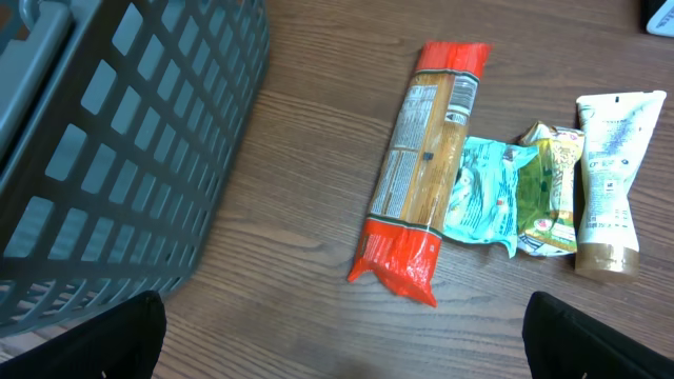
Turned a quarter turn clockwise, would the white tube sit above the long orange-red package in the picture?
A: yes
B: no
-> B
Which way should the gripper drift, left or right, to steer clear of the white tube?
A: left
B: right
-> A
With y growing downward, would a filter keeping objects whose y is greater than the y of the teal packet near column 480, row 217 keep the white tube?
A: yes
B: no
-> B
